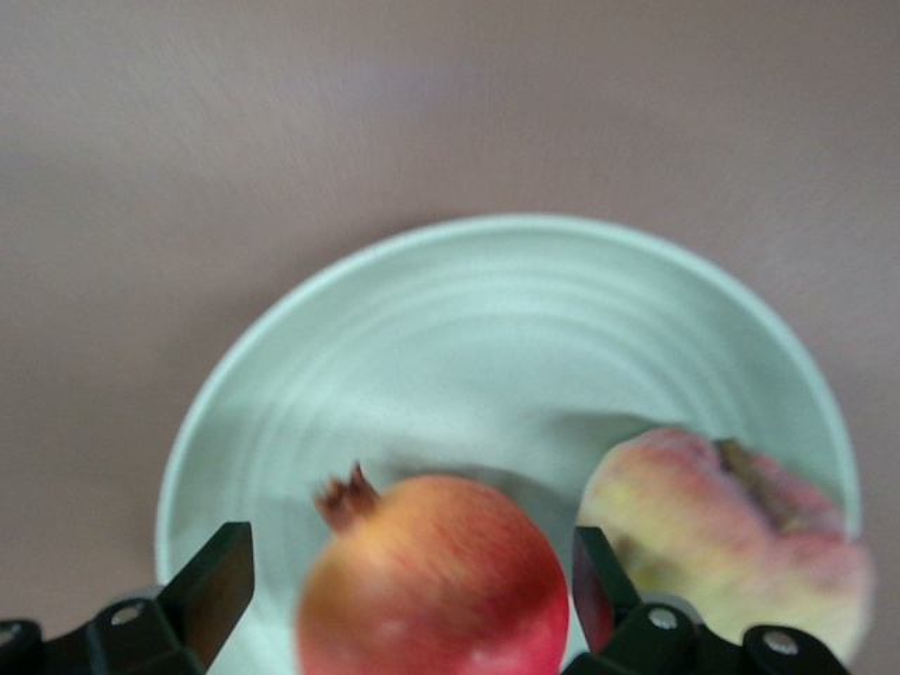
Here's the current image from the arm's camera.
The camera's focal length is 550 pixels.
Prompt: How far off are the gripper fingertips from the fruit @ (436,577)?
[A] 1 centimeter [B] 2 centimeters
Response: B

